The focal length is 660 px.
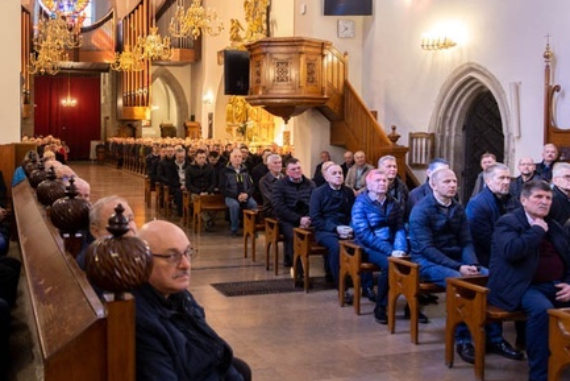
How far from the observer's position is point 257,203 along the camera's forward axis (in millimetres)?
9644

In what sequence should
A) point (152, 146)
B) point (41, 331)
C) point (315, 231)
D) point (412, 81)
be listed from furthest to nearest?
point (152, 146), point (412, 81), point (315, 231), point (41, 331)

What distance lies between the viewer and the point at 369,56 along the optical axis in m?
12.6

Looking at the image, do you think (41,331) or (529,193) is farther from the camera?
(529,193)

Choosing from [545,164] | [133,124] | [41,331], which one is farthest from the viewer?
[133,124]

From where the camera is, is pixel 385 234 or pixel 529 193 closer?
pixel 529 193

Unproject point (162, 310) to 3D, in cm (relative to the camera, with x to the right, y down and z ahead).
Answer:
(-36, 35, 194)

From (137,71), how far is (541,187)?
69.4 ft

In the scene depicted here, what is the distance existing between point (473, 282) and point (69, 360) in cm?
335

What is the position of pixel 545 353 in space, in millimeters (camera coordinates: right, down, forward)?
(1455, 914, 3973)

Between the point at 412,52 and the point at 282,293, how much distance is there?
659cm

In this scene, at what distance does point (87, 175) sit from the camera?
1885cm

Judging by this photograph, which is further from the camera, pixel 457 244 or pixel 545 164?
pixel 545 164

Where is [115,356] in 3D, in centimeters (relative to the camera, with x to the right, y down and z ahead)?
(-42, 41, 163)

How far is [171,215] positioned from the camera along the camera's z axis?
438 inches

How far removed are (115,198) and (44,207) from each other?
1360 millimetres

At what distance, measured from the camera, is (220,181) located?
32.1 ft

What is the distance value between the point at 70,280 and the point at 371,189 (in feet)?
12.4

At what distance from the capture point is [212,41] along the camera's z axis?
66.6ft

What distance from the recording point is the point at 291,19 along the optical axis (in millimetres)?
14682

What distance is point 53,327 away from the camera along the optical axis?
1732 millimetres

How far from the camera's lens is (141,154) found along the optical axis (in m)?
18.4

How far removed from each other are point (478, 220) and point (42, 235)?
11.0 feet
